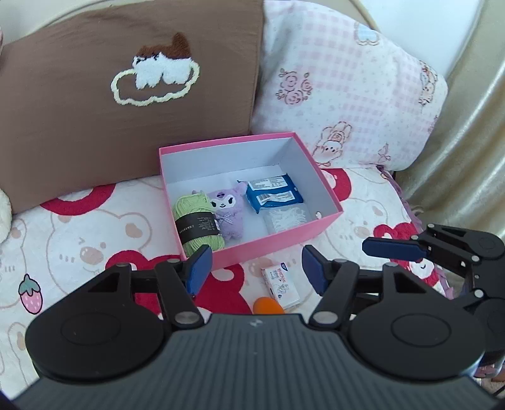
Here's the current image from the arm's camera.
Q: What's the distance to the blue packet at (273, 192) from the camera position?
A: 50.2 centimetres
Q: How wide should I open the fingers to get around the small white tissue pack at (281, 284)?
A: 4.4 centimetres
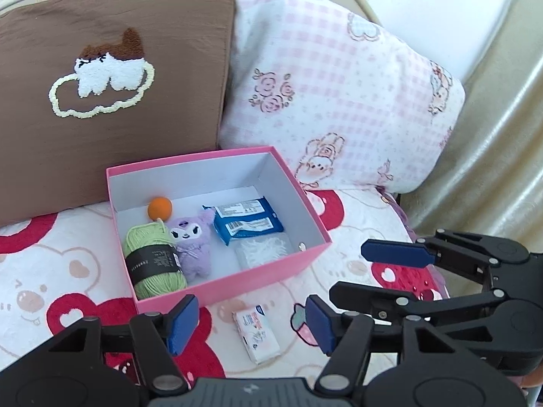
Q: What's the distance to the green yarn skein at (154, 261) from the camera position?
A: 35.0 centimetres
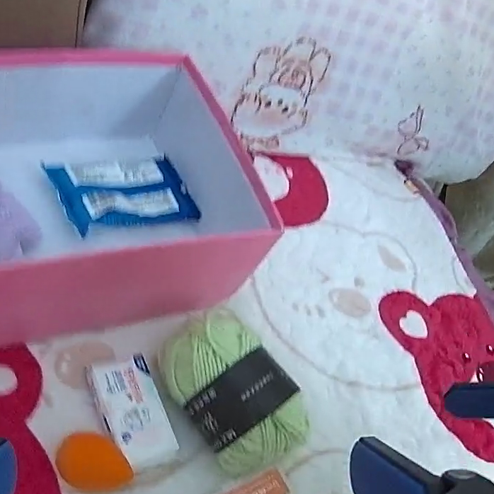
Q: What's the distance to the pink box at (60, 301) from the camera position?
A: 34.2 centimetres
